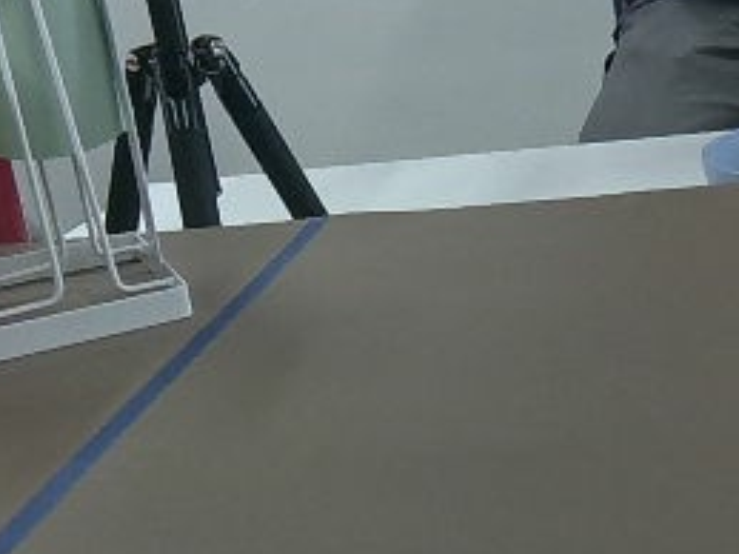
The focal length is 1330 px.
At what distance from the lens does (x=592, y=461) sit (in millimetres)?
376

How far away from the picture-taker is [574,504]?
0.351m

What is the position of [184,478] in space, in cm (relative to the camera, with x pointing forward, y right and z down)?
(40.9, -5.7, 6.2)

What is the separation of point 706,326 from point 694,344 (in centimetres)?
1.7

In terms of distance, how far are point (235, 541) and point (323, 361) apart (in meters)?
0.143

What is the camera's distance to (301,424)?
17.19 inches

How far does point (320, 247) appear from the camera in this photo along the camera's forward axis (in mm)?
668

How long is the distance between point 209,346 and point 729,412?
8.73 inches

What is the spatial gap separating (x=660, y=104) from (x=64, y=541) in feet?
3.922

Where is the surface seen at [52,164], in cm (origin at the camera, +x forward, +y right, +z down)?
(59.8, -13.8, -4.8)

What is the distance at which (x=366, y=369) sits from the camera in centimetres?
48.0

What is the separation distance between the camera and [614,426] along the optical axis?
15.67 inches

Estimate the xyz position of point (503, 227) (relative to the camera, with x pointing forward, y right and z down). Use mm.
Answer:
(652, 66, -24)

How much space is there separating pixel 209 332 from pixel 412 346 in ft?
0.319

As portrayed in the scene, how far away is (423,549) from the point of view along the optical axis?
0.339 m

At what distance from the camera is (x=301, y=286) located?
1.961ft

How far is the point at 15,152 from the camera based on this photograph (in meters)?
0.585
